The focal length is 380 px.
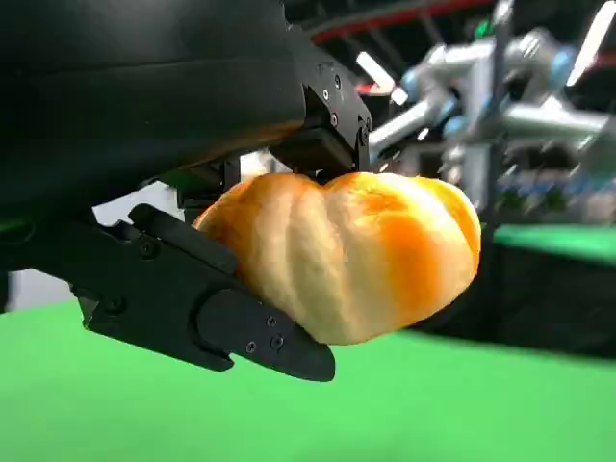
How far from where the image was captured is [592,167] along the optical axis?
1.314 metres

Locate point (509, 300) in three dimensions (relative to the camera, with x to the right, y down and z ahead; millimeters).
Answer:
(363, 127, 696)

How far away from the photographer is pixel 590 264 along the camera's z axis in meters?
0.626

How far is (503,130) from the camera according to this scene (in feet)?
2.240

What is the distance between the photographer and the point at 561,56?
148.4 centimetres

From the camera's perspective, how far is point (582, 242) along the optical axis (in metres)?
0.651

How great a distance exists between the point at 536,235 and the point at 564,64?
45.33 inches

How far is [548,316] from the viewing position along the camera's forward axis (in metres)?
0.663

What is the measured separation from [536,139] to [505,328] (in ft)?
3.037

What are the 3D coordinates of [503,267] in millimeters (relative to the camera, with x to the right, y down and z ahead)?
(353, 64, 698)

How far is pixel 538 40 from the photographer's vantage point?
1.518 metres

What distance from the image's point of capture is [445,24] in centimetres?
289.1

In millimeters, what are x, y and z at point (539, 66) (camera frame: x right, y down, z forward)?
(919, -676, 1523)

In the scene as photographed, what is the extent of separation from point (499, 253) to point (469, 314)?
0.131 meters

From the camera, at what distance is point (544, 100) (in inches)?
61.73
